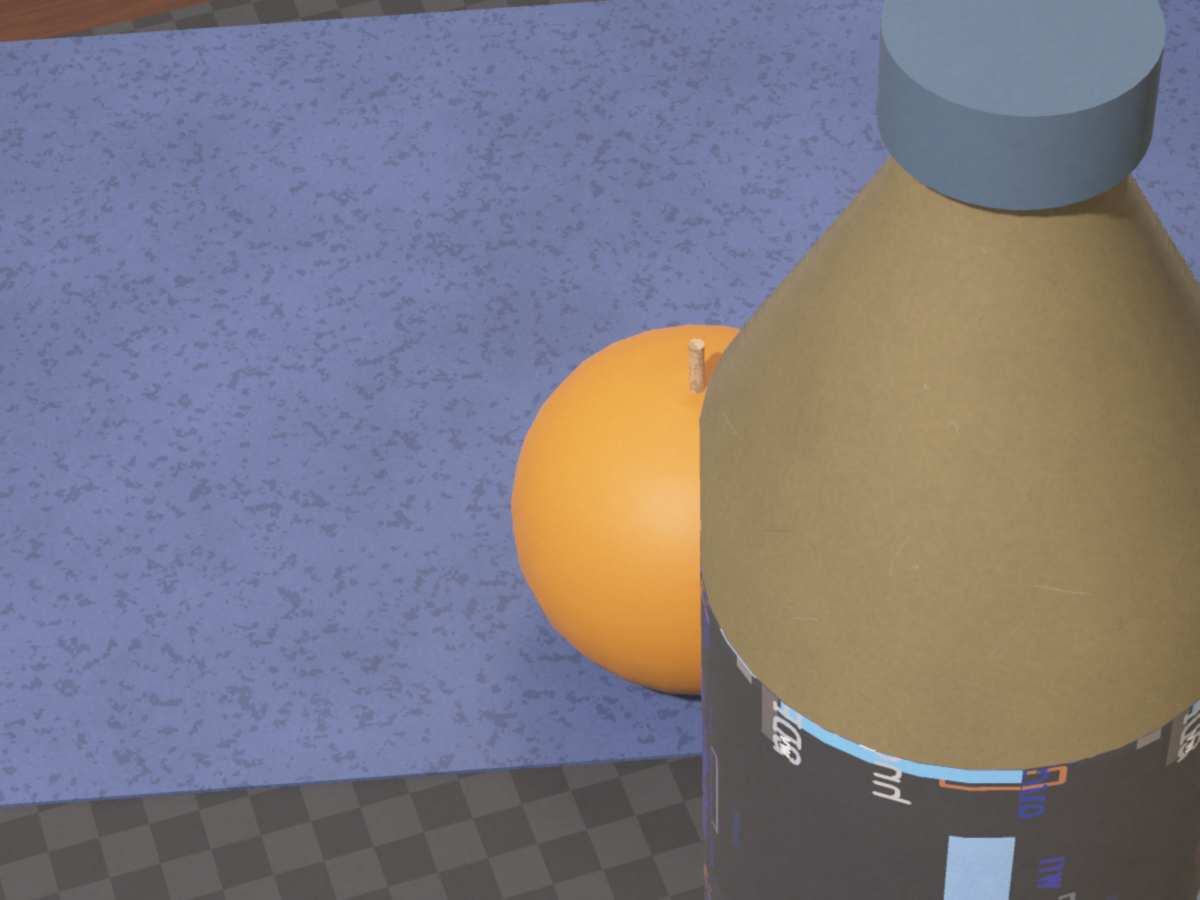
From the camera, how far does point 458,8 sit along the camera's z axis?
66.5 cm

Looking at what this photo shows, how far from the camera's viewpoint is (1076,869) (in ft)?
1.262

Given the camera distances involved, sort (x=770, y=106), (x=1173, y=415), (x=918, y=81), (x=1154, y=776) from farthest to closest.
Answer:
(x=770, y=106), (x=1154, y=776), (x=1173, y=415), (x=918, y=81)

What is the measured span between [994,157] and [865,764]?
0.084m

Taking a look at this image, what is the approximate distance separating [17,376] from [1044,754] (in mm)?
284

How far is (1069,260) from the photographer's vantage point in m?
0.337

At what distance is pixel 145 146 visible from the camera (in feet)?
2.089

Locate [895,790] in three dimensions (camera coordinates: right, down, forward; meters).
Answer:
(0.036, 0.041, 0.374)

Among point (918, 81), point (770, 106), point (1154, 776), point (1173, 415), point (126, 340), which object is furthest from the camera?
point (770, 106)

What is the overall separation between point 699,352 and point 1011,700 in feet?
0.488

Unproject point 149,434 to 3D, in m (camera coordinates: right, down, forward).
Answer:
(-0.084, -0.003, 0.581)

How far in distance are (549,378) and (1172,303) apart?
249 mm

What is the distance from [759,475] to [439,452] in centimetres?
21.9

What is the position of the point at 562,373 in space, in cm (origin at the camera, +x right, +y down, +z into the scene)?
(-0.7, -1.4, 58.8)

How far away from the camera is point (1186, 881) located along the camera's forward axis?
0.408 metres

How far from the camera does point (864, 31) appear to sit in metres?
0.654

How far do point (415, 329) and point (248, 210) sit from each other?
0.162ft

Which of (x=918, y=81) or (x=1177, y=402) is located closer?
(x=918, y=81)

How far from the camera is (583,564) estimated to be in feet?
1.645

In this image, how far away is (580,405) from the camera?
50.9 cm

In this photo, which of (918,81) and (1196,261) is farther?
(1196,261)

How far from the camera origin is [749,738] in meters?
0.388
